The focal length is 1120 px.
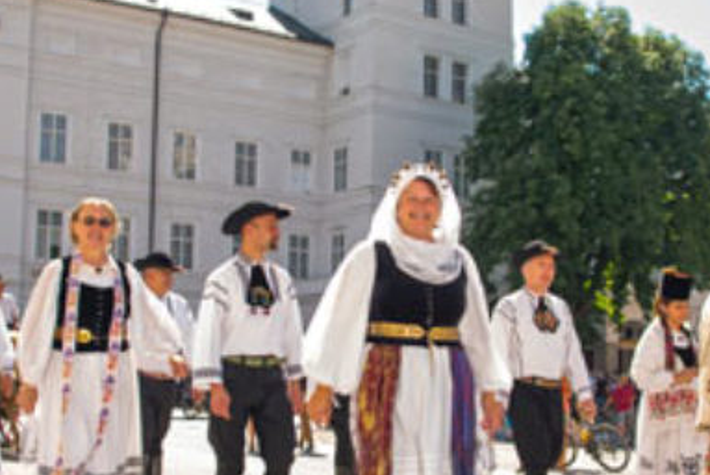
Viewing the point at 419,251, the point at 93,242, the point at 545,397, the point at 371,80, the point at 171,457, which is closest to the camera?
the point at 419,251

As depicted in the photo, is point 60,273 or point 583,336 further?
point 583,336

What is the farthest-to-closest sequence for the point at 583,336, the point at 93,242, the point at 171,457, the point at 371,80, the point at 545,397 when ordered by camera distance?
the point at 371,80, the point at 583,336, the point at 171,457, the point at 545,397, the point at 93,242

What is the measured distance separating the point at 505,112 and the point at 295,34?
14.0m

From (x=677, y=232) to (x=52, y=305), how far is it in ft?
124

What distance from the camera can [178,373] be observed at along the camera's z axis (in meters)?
7.29

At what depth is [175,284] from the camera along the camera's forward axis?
4579cm

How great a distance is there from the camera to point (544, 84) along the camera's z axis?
4176cm

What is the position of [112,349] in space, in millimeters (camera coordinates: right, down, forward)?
(-1476, 684, 6813)

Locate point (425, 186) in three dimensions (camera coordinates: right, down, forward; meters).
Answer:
(0.35, -0.25, 5.60)

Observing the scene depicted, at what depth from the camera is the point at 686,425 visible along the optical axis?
8.69m

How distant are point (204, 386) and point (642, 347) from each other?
3.90 m

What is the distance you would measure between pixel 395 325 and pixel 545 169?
116 ft

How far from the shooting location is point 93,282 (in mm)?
6925

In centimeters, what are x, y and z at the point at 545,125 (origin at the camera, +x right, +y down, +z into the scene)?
(712, -417, 4161)

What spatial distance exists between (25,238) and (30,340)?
41.1 meters

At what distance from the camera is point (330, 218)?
52.5 metres

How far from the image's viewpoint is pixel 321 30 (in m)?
54.7

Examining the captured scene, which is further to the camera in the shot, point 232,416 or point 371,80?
point 371,80

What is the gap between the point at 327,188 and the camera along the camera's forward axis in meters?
53.1

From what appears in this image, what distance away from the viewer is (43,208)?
46.9 meters

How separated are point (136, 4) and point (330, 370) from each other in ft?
151

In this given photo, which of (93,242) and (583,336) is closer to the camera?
(93,242)
